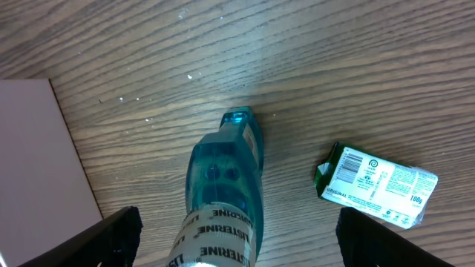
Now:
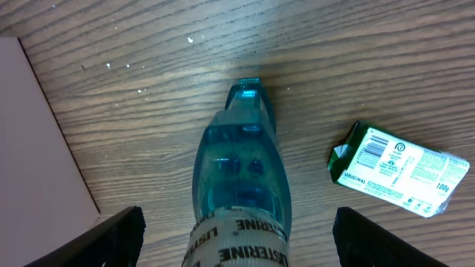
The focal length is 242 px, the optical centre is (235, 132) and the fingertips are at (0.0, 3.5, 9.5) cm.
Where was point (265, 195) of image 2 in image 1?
[238, 194]
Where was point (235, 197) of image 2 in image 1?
[215, 196]
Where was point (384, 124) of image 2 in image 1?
[361, 144]
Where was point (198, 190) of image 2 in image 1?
[189, 193]
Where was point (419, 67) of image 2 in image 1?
[385, 93]
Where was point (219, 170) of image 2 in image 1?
[203, 176]
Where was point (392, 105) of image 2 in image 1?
[366, 127]
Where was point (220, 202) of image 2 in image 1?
[203, 199]
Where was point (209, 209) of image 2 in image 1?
[195, 205]
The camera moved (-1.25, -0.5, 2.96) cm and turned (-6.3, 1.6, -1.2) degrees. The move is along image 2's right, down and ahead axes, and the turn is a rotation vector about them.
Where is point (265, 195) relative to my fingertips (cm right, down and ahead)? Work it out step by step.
Match in image 1: (238, 194)
Lens distortion: small
Corrected for the turn = (238, 194) rotated by (6.3, -1.6, 1.2) degrees = (230, 166)
Disparity in x = 230 - 265 = -35 px
Pixels from centre = 230 - 235 = -5 px
Depth = (focal length · move right - pixels from centre · move ahead) / disparity = (242 · (-1.25) - (-5) · 2.96) / (-35) = (-302.5 - (-14.8)) / (-35) = -287.7 / (-35) = 8.2 cm
Right of the camera = (x - centre x) · depth / focal length = (265 - 235) · 8.2 / 242 = 1.0 cm
Down from the camera = (y - centre y) · depth / focal length = (195 - 132) · 8.2 / 242 = 2.1 cm
Offset = (right, down, depth) - fingertips = (1.0, 2.1, 8.2) - (0.0, 3.5, 9.5) = (1.0, -1.4, -1.3) cm
Between the fingers? maybe
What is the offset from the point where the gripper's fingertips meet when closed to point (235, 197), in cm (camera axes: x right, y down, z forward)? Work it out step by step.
Match in image 1: (215, 196)
Lens distortion: small
Corrected for the turn = (215, 196) rotated by (6.3, -1.6, 1.2) degrees = (208, 168)
Disparity in y = 168 - 197 = -29 px
Pixels from centre = 168 - 132 = 36 px
Depth = (focal length · move down - pixels from centre · move ahead) / disparity = (242 · (-0.5) - 36 · 2.96) / (-29) = (-121 - 106.56) / (-29) = -227.56 / (-29) = 7.8 cm
Right of the camera = (x - centre x) · depth / focal length = (235 - 235) · 7.8 / 242 = 0.0 cm
Down from the camera = (y - centre y) · depth / focal length = (197 - 132) · 7.8 / 242 = 2.1 cm
Offset = (right, down, depth) - fingertips = (0.0, 2.1, 7.8) - (0.0, 3.5, 9.5) = (0.0, -1.4, -1.7) cm
Between the fingers? no
